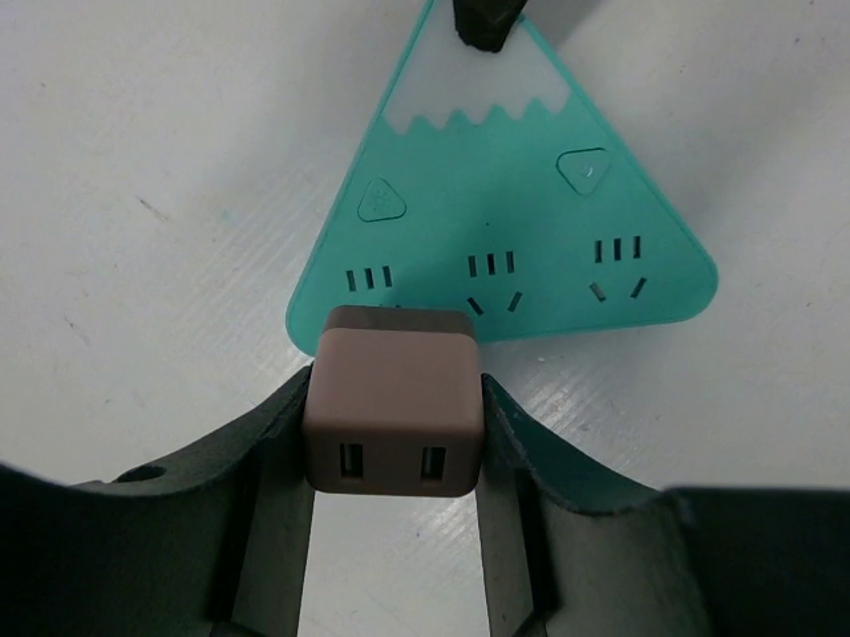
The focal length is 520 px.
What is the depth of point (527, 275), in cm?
16.8
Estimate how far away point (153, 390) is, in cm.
22.8
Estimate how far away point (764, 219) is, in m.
0.199
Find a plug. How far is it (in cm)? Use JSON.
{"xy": [393, 410], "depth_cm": 10.9}
